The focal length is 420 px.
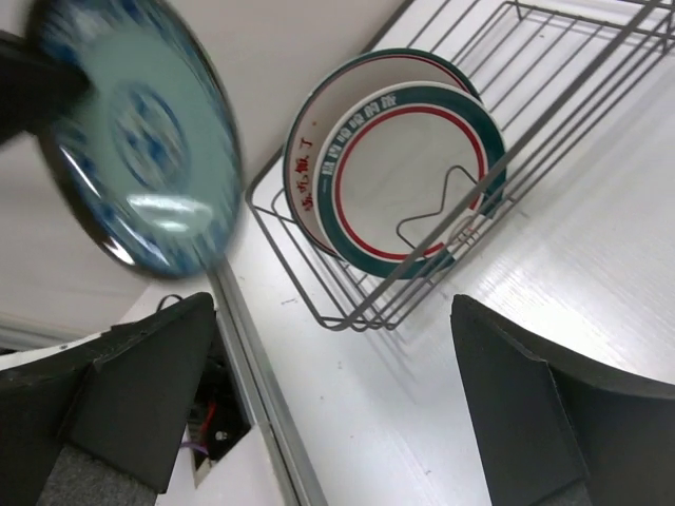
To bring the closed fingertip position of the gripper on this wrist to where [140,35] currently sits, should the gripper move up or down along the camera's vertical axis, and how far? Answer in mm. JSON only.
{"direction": "up", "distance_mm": 111}

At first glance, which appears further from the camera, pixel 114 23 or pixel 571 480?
pixel 114 23

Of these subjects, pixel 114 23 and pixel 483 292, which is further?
pixel 483 292

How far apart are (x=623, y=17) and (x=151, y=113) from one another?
1.524 ft

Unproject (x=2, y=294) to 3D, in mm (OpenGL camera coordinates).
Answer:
(-559, -73, -665)

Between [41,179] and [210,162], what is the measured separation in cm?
55.3

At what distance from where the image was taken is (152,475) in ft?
0.34

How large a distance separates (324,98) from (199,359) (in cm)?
25.0

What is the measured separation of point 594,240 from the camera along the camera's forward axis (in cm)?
34.9

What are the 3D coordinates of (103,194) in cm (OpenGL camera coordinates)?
(-13.8, 3.2, -23.3)

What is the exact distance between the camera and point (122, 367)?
89mm

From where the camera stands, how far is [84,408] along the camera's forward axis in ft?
0.25

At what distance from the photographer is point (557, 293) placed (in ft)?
1.15

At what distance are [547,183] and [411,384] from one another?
9.16 inches

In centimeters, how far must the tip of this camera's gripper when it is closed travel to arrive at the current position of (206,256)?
9.5

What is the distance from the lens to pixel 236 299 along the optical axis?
61.7 cm

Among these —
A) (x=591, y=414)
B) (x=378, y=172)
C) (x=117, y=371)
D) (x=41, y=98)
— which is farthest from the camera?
(x=378, y=172)

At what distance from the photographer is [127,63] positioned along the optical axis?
0.19 meters

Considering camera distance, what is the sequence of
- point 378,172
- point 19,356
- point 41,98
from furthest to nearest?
1. point 19,356
2. point 378,172
3. point 41,98

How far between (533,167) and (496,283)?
12.5 centimetres

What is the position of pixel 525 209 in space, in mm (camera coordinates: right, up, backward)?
(173, 39, -398)

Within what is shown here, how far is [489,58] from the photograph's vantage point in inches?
19.71

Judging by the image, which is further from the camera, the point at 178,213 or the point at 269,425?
the point at 269,425

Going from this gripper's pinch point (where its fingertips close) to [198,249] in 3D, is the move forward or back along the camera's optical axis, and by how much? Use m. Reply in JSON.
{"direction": "forward", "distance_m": 0.067}

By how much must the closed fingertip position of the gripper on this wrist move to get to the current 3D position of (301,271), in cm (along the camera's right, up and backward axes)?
(-5.5, -1.0, -40.7)

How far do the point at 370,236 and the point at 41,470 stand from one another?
33.2 cm

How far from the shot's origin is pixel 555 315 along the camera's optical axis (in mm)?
345
